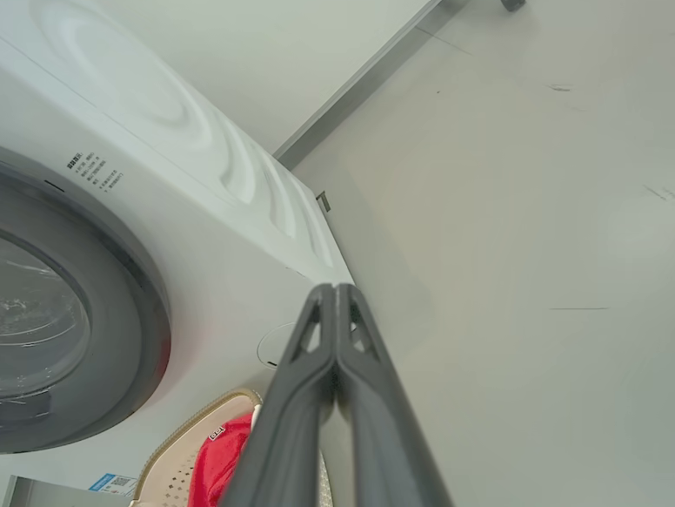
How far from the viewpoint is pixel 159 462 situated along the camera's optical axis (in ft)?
1.996

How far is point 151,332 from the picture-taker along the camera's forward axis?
0.474 meters

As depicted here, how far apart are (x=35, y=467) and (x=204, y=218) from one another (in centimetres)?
52.0

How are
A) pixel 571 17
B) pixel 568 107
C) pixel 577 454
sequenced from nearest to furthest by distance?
pixel 577 454, pixel 568 107, pixel 571 17

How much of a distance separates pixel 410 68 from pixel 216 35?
0.440 meters

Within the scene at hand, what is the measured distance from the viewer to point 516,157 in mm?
650

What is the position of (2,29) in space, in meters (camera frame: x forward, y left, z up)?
(0.364, 0.303, 0.203)

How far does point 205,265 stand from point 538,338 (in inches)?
15.08

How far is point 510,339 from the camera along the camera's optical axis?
1.642 ft

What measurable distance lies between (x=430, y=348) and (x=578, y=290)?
186 mm

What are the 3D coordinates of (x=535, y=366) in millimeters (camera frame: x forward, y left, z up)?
(466, -210, -120)

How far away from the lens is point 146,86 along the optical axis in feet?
1.853

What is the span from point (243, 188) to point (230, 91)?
1.510 ft

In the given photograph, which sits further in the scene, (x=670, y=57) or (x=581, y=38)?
(x=581, y=38)

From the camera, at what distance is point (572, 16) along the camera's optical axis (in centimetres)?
73.3

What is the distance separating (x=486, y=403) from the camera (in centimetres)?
47.8

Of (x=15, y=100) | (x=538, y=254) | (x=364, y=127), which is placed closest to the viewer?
(x=15, y=100)

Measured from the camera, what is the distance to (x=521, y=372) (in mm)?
472

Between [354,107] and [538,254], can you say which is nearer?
[538,254]

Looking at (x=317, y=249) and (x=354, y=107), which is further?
(x=354, y=107)

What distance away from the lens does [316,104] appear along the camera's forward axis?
1.031 metres

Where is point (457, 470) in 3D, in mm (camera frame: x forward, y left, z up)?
(461, -128, -232)

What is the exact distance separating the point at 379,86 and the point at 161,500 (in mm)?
966
